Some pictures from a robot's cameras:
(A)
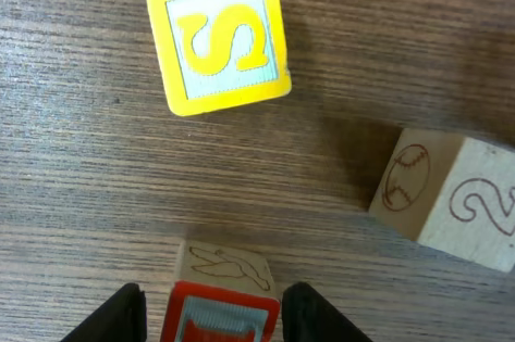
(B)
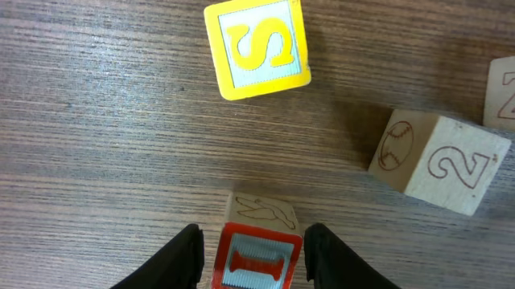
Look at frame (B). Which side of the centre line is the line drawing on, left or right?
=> Right
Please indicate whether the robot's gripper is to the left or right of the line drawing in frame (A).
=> Left
